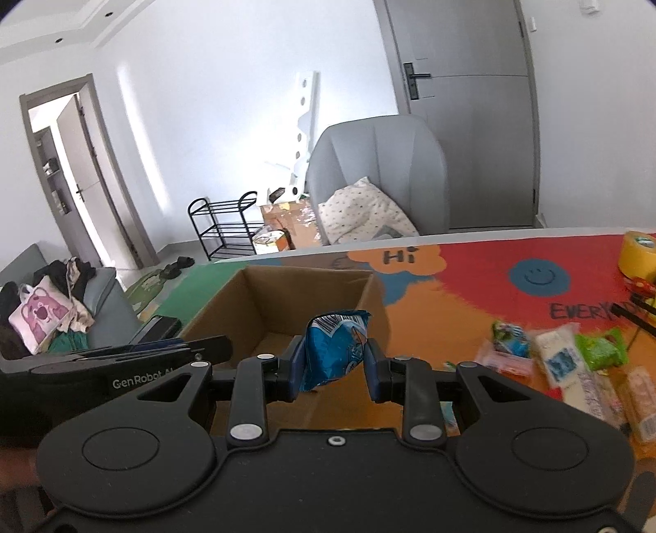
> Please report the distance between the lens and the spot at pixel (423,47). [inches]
53.5 inches
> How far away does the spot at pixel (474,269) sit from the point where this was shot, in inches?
16.1 inches
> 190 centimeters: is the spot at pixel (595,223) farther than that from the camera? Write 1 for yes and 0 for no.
0
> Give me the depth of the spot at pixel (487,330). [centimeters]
31.1 centimeters
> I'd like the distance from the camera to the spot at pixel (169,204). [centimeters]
244.3 centimeters
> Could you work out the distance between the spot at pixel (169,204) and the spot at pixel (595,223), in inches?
119.6 inches
